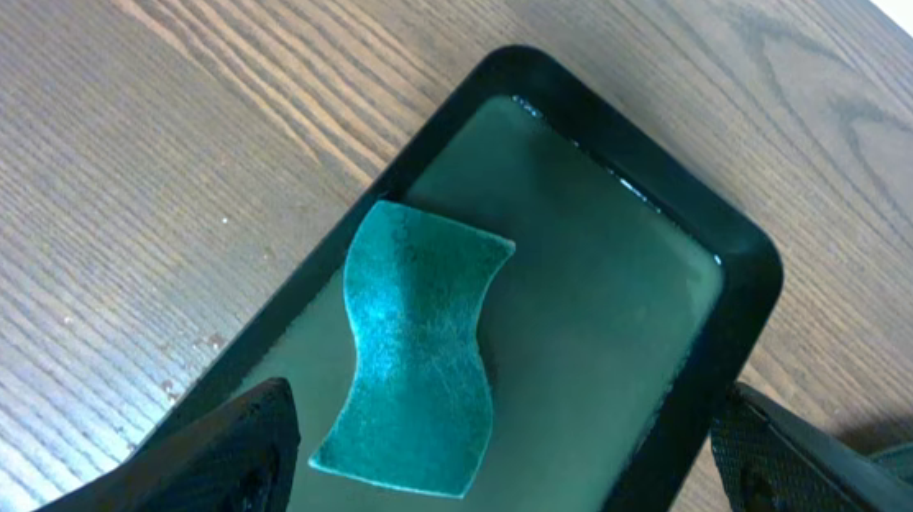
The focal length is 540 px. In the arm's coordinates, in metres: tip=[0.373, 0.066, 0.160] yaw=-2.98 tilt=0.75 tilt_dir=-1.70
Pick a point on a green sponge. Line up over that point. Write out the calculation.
Green sponge: at (412, 353)
Where the gripper would land: (420, 379)
Gap right in the image ≈ -0.004 m
Gap up in the image ≈ 0.010 m
Image right, in the arm's axes = (cos(yaw), sin(yaw)) = (cos(-2.98), sin(-2.98)) = (-0.987, -0.161)
Image up, in the arm's axes = (-sin(yaw), cos(yaw)) = (0.161, -0.987)
Move = gap right * image right + gap up * image up = -0.004 * (-0.987, -0.161) + 0.010 * (0.161, -0.987) = (0.006, -0.009) m
Goal = tip + move = (0.373, 0.066) + (0.006, -0.009) = (0.379, 0.057) m
Distance to move = sqrt(0.006^2 + (-0.009)^2) = 0.011 m
Lined up before the move (within 0.02 m)? 0.011 < 0.02, so yes
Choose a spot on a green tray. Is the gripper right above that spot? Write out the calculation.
Green tray: at (634, 271)
Where the gripper would land: (420, 379)
Gap right in the image ≈ 0.114 m
Gap up in the image ≈ 0.054 m
Image right, in the arm's axes = (cos(yaw), sin(yaw)) = (cos(-2.98), sin(-2.98)) = (-0.987, -0.161)
Image up, in the arm's axes = (-sin(yaw), cos(yaw)) = (0.161, -0.987)
Move = gap right * image right + gap up * image up = 0.114 * (-0.987, -0.161) + 0.054 * (0.161, -0.987) = (-0.104, -0.072) m
Goal = tip + move = (0.373, 0.066) + (-0.104, -0.072) = (0.269, -0.006) m
Distance to move = sqrt((-0.104)^2 + (-0.072)^2) = 0.126 m
Lined up (within 0.02 m)? 0.126 >= 0.02, so no
